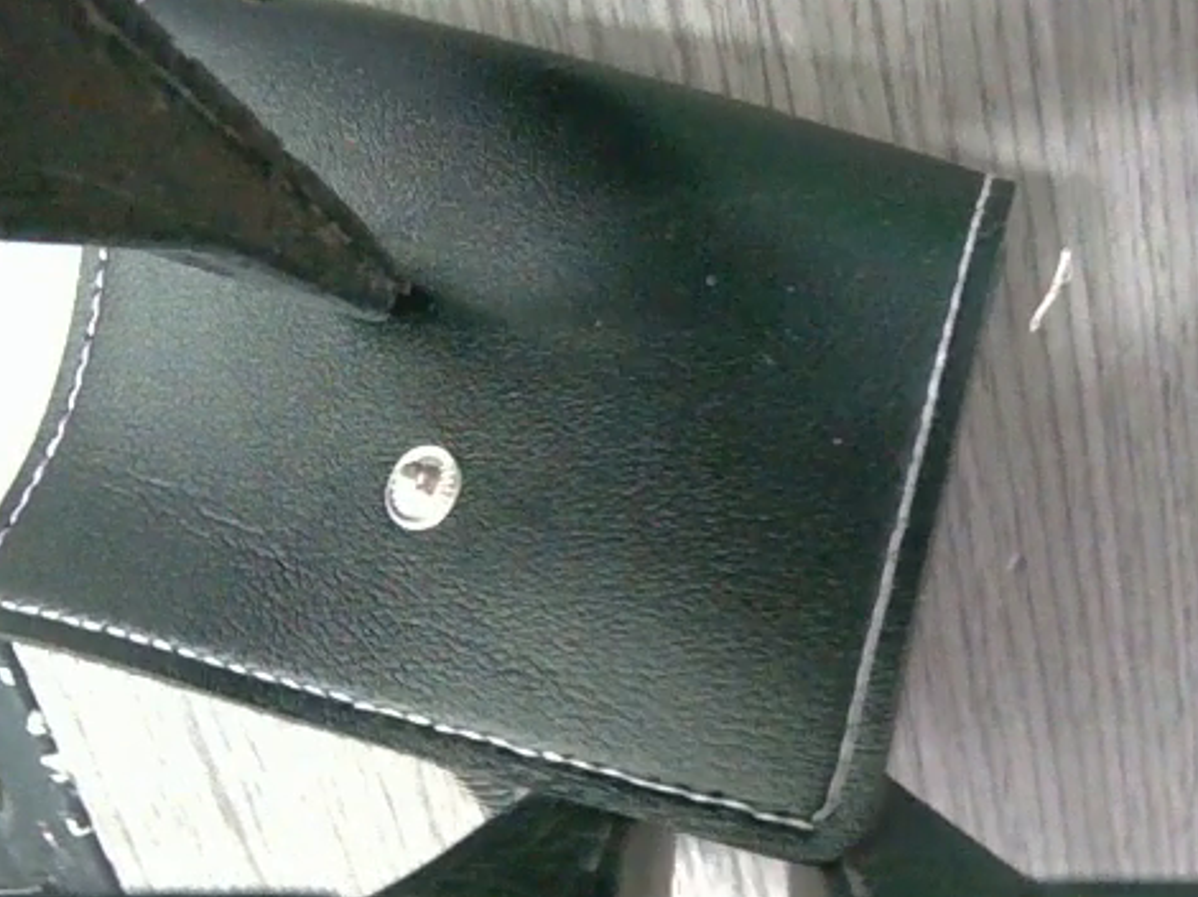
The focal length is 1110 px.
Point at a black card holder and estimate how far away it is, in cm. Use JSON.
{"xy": [676, 358], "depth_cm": 10.6}
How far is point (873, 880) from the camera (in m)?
0.083
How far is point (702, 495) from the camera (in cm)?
10.3
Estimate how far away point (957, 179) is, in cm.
10.9
